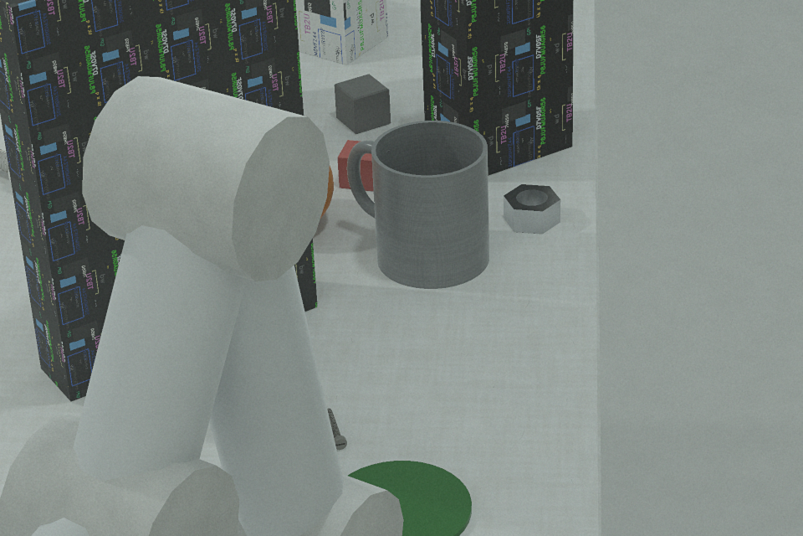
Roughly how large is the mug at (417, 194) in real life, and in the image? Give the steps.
Real span ≈ 12.5 cm
Endpoints: (416, 121), (419, 287)
Apparent span = √((419 - 416)² + (287 - 121)²) = 166 px
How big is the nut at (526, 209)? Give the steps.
Real span ≈ 4.3 cm
Endpoints: (503, 209), (560, 209)
Apparent span = 560 - 503 = 57 px
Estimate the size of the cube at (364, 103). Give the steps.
Real span ≈ 4.8 cm
Endpoints: (336, 111), (389, 96)
Apparent span = √((389 - 336)² + (111 - 96)²) = 55 px
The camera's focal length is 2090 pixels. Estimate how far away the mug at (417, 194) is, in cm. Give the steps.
Distance from the camera = focal length · real span / apparent span = 2090 · 12.5 / 166 = 157.4 cm
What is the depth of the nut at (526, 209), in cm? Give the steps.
Distance from the camera = focal length · real span / apparent span = 2090 · 4.3 / 57 = 157.7 cm
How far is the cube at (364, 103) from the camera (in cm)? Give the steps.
Distance from the camera = focal length · real span / apparent span = 2090 · 4.8 / 55 = 182.4 cm
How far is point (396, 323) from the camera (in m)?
1.507
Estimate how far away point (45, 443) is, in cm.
95.2
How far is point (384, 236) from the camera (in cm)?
154.1
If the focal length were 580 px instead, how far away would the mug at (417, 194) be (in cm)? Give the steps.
Distance from the camera = focal length · real span / apparent span = 580 · 12.5 / 166 = 43.7 cm
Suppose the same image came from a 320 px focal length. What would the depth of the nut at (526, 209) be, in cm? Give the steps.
Distance from the camera = focal length · real span / apparent span = 320 · 4.3 / 57 = 24.1 cm
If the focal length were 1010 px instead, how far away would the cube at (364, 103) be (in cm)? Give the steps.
Distance from the camera = focal length · real span / apparent span = 1010 · 4.8 / 55 = 88.1 cm
